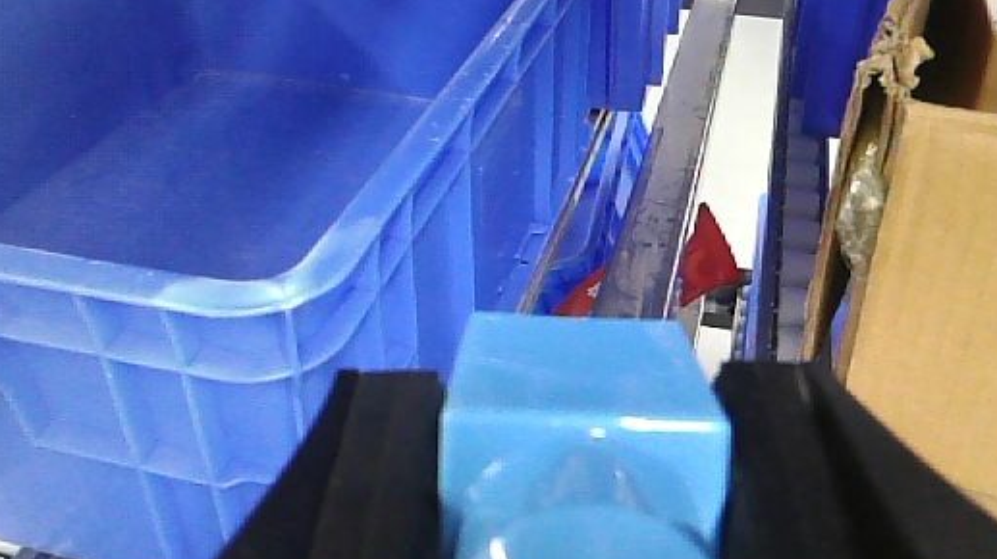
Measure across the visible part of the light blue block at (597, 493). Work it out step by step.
True size ≈ 2.8 cm
Edges: (440, 493), (726, 493)
Size in the image = 726 - 440 = 286 px
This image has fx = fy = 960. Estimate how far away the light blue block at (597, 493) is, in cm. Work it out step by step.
Depth = focal length × true size / size in the image = 960 × 2.8 / 286 = 9.4 cm
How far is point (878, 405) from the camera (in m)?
0.346
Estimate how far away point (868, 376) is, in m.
0.342
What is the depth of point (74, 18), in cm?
55.7
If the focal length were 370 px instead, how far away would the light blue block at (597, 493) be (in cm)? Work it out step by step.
Depth = focal length × true size / size in the image = 370 × 2.8 / 286 = 3.6 cm
